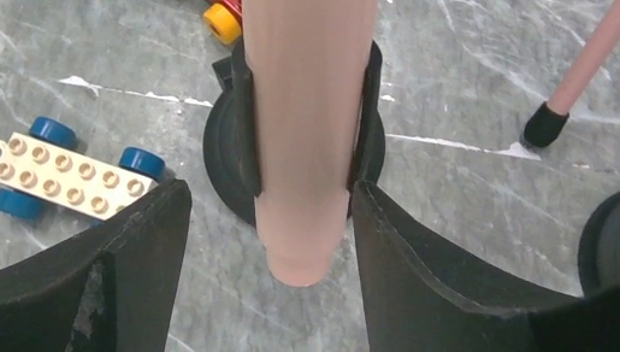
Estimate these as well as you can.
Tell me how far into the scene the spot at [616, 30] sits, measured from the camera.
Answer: 282mm
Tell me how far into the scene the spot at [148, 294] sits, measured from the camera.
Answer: 112mm
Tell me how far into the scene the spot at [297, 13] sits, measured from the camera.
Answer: 110mm
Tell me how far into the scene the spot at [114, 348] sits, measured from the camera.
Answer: 92mm
